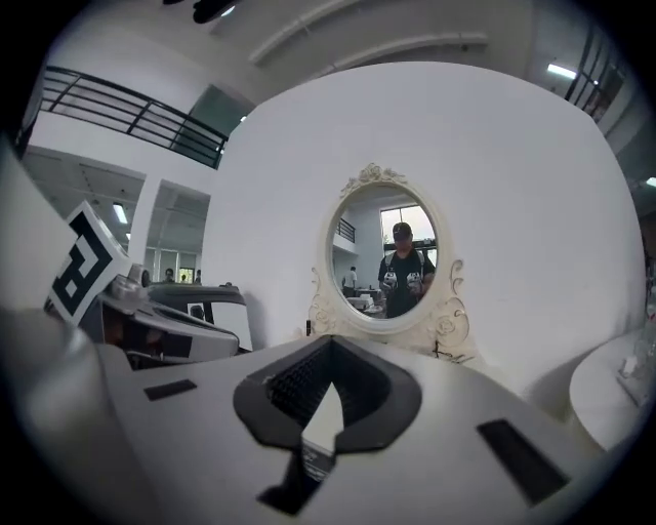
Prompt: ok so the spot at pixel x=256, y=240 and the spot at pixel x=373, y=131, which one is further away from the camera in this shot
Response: the spot at pixel x=256, y=240

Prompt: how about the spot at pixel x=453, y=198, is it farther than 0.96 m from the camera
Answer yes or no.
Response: no

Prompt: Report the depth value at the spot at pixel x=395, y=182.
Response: 0.58 m

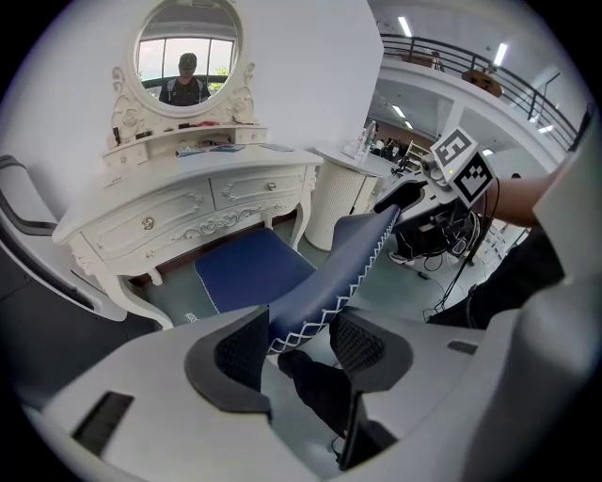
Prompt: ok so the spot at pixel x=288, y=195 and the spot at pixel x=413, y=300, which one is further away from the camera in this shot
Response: the spot at pixel x=413, y=300

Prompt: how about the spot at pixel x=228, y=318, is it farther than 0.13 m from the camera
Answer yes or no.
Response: no

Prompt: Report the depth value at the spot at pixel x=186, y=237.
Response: 0.39 m

